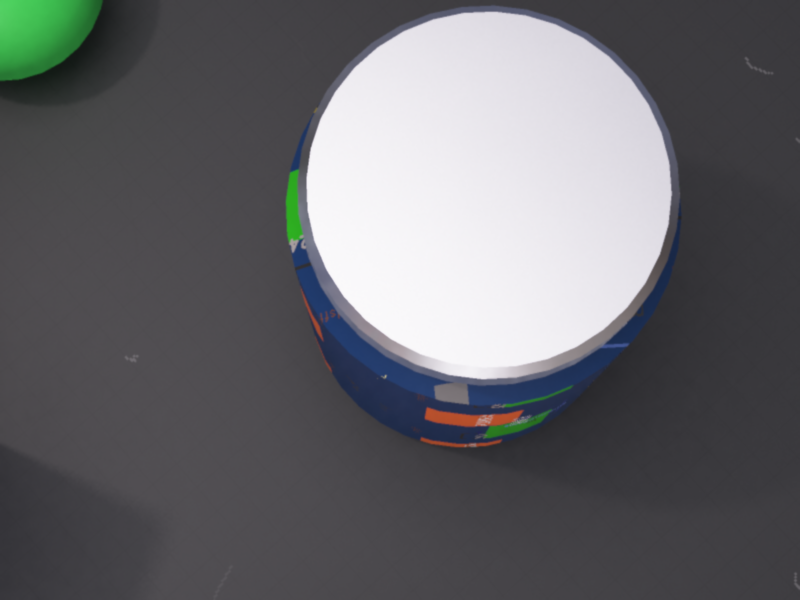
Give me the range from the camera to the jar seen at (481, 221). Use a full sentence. Seen from the camera, the jar seen at (481, 221) lies at a depth of 0.340 meters.
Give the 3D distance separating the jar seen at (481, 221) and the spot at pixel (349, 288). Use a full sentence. The distance from the jar seen at (481, 221) to the spot at pixel (349, 288) is 0.029 meters.
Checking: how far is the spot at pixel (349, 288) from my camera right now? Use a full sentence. Relative to the camera, the spot at pixel (349, 288) sits at a depth of 0.338 meters.
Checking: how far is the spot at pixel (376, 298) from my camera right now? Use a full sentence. The spot at pixel (376, 298) has a depth from the camera of 0.337 meters.
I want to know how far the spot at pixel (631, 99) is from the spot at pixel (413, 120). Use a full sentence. From the spot at pixel (631, 99) to the spot at pixel (413, 120) it is 0.044 meters.
